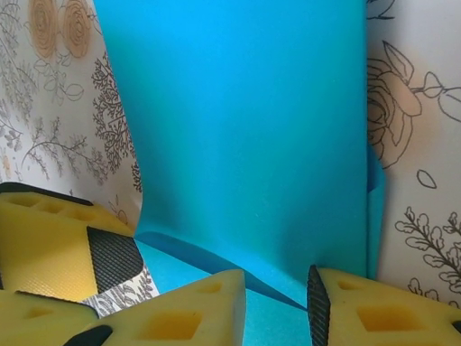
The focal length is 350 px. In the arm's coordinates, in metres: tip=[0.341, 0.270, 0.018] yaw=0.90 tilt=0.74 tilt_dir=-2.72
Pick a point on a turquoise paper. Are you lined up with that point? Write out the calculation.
Turquoise paper: pixel (233, 32)
Where the gripper would land if lowered vertically: (294, 275)
Offset right in the image ≈ -0.014 m
Offset up in the image ≈ 0.067 m
Image right, in the arm's axes = (cos(yaw), sin(yaw)) = (cos(0.90), sin(0.90)) = (0.622, 0.783)
Image up, in the arm's axes = (-sin(yaw), cos(yaw)) = (-0.783, 0.622)
Move = offset right × image right + offset up × image up = -0.014 × (0.622, 0.783) + 0.067 × (-0.783, 0.622) = (-0.061, 0.031) m
New position = tip + move = (0.341, 0.270) + (-0.061, 0.031) = (0.280, 0.301) m
Length of the move = √((-0.061)² + 0.031²) = 0.068 m
Lined up (within 0.02 m)? 0.068 ≥ 0.02, so no
